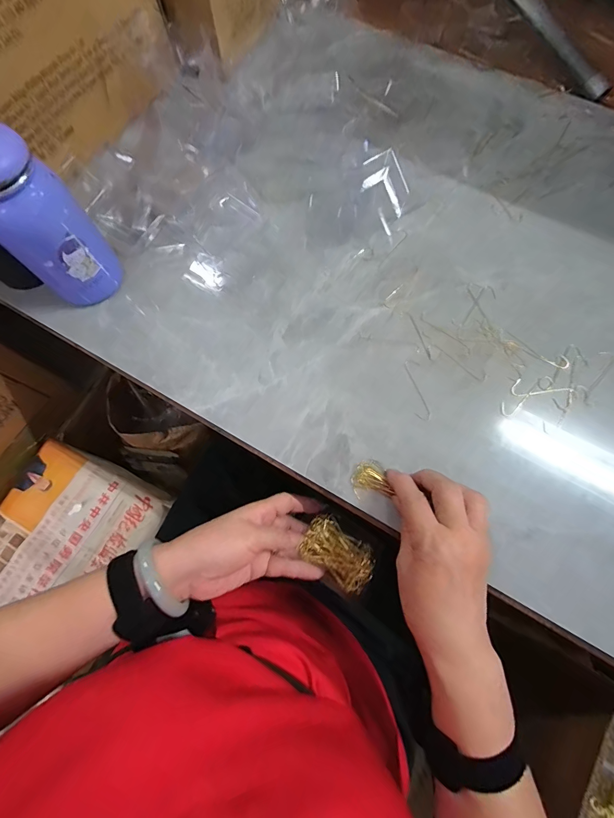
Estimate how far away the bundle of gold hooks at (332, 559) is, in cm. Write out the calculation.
Opposite edges: (307, 527), (371, 579)
Actual size ≈ 8.2 cm
Size in the image = √((371 − 307)² + (579 − 527)²) = 82 px
Focal length ≈ 360 px
Depth = focal length × actual size / size in the image = 360 × 8.2 / 82 = 36.0 cm
